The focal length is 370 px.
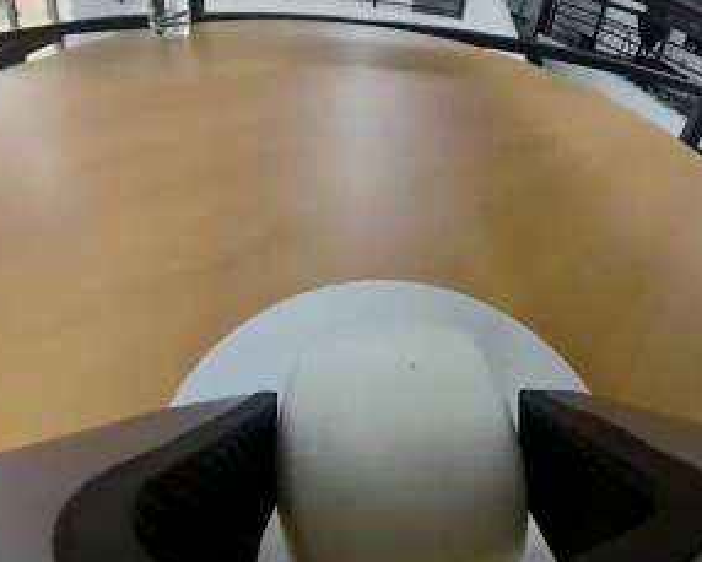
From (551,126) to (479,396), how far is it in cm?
34.4

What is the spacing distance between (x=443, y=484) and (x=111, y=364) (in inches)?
5.16

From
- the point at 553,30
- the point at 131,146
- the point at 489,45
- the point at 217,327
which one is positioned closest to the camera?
the point at 217,327

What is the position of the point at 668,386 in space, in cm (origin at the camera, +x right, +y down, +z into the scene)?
(14.2, 5.5, 13.5)

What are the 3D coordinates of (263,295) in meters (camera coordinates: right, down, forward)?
(-0.039, 0.007, 0.165)

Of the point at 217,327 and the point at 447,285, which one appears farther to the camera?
the point at 447,285

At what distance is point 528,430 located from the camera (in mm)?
82

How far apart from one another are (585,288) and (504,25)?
5.61m

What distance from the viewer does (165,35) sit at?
1.492 feet

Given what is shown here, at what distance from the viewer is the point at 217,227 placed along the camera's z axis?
0.19m

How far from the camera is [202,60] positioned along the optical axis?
385 mm

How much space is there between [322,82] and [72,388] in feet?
1.11

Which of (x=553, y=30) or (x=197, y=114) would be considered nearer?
(x=197, y=114)

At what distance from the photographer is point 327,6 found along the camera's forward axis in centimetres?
454.2

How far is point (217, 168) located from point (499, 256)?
0.602 feet

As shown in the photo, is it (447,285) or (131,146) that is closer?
(447,285)

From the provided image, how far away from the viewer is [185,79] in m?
0.34

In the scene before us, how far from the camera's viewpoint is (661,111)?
3066 mm

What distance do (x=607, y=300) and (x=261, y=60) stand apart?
0.43 meters

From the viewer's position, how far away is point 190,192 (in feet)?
0.69

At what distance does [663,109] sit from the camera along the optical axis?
3.06 metres

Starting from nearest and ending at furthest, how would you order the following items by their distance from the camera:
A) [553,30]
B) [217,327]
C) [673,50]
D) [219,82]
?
[217,327] < [219,82] < [673,50] < [553,30]

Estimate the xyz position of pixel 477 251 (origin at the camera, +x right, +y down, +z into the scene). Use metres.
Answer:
(0.067, -0.015, 0.190)
